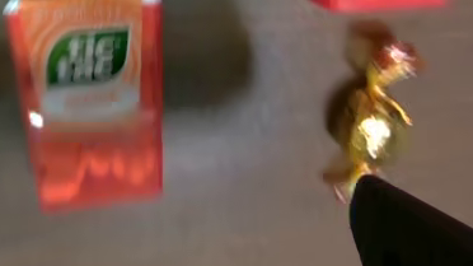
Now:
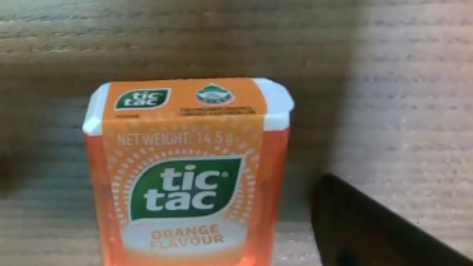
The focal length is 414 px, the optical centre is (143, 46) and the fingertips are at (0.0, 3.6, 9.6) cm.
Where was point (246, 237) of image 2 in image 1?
[139, 97]
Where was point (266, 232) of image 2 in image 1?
[155, 89]
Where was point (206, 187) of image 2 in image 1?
[104, 54]
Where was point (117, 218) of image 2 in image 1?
[36, 86]
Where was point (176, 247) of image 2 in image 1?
[85, 109]
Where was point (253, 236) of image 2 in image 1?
[145, 95]
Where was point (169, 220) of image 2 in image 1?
[78, 88]
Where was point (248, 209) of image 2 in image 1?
[138, 72]
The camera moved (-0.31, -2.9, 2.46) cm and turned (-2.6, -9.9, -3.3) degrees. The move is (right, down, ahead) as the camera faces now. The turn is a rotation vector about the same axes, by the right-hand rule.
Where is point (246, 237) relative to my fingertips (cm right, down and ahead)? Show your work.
In image 1: (139, 97)
Lens distortion: small
Corrected for the turn = (139, 97) rotated by (2.6, 9.9, 3.3) degrees = (209, 80)
Parallax in y = 80 - 237 = -157 px
Pixels from centre = 80 - 46 = 34 px
Depth = (focal length * move down - pixels from centre * move ahead) / parallax = (414 * (-2.9) - 34 * 2.46) / (-157) = (-1200.6 - 83.64) / (-157) = -1284.24 / (-157) = 8.2 cm
Right of the camera = (x - centre x) * depth / focal length = (246 - 143) * 8.2 / 414 = 2.0 cm
Down from the camera = (y - centre y) * depth / focal length = (237 - 46) * 8.2 / 414 = 3.8 cm
Offset = (right, down, depth) - fingertips = (2.0, 3.8, 8.2) - (0.0, 3.6, 9.6) = (2.0, 0.2, -1.4) cm
Between the fingers? maybe
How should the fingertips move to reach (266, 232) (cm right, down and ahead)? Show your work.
In image 1: (155, 89)
Lens distortion: small
Corrected for the turn = (155, 89) rotated by (2.6, 9.9, 3.3) degrees = (225, 73)
Parallax in y = 73 - 232 = -159 px
Pixels from centre = 73 - 46 = 27 px
Depth = (focal length * move down - pixels from centre * move ahead) / parallax = (414 * (-2.9) - 27 * 2.46) / (-159) = (-1200.6 - 66.42) / (-159) = -1267.02 / (-159) = 8.0 cm
Right of the camera = (x - centre x) * depth / focal length = (266 - 143) * 8.0 / 414 = 2.4 cm
Down from the camera = (y - centre y) * depth / focal length = (232 - 46) * 8.0 / 414 = 3.6 cm
Offset = (right, down, depth) - fingertips = (2.4, 3.6, 8.0) - (0.0, 3.6, 9.6) = (2.4, 0.0, -1.6) cm
Between the fingers? maybe
